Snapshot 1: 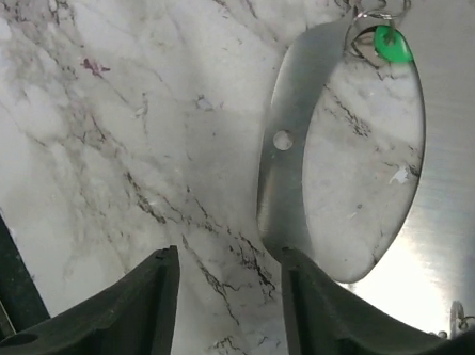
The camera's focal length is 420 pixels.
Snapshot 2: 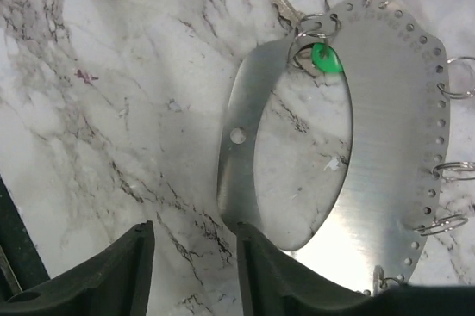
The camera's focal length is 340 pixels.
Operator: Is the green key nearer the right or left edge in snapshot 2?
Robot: Right
